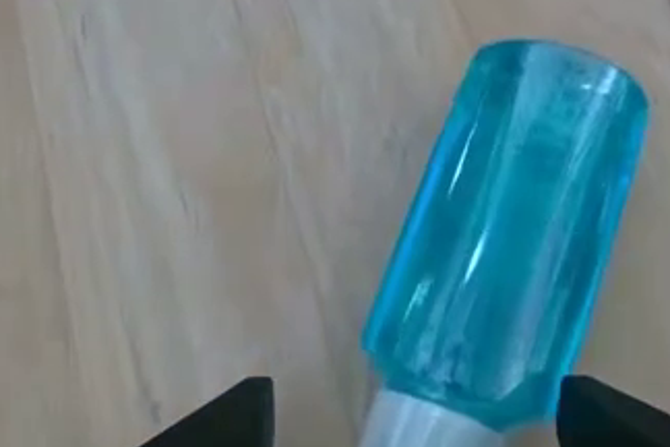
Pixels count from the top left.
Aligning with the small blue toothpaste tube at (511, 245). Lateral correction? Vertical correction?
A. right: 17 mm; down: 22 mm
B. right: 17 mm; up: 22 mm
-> B
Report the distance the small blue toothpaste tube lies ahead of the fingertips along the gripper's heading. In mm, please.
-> 13 mm
